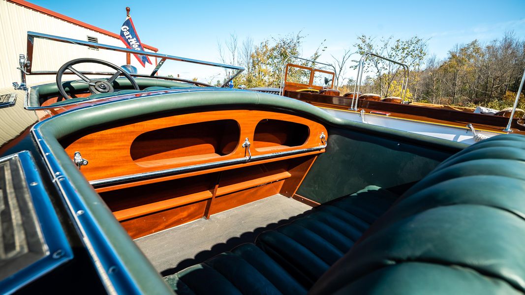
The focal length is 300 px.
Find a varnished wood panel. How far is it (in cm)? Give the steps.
Position in the image: (124, 134)
Opposite edges: (69, 154), (321, 124)
Size in the image = sqrt((321 - 69)^2 + (154 - 124)^2) = 254 px
Actual size: about 106.2 cm
Depth = focal length * actual size / size in the image = 300 * 106.2 / 254 = 125.4 cm
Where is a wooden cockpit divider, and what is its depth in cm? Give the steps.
Position in the image: (195, 149)
Opposite edges: (86, 177), (323, 143)
Size in the image = sqrt((323 - 86)^2 + (177 - 143)^2) = 239 px
Actual size: about 128.1 cm
Depth = focal length * actual size / size in the image = 300 * 128.1 / 239 = 160.8 cm
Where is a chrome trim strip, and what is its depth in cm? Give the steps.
Position in the image: (202, 167)
Opposite edges: (89, 182), (324, 146)
Size in the image = sqrt((324 - 89)^2 + (182 - 146)^2) = 238 px
Actual size: about 112.0 cm
Depth = focal length * actual size / size in the image = 300 * 112.0 / 238 = 141.2 cm
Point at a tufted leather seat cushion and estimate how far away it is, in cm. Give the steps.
Position in the image: (288, 250)
Opposite edges: (177, 293), (396, 196)
Size in the image = sqrt((396 - 177)^2 + (293 - 196)^2) = 240 px
Actual size: about 92.6 cm
Depth = focal length * actual size / size in the image = 300 * 92.6 / 240 = 115.8 cm
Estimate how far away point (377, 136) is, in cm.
181.4
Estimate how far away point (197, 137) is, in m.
1.610
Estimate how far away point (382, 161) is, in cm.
177.1
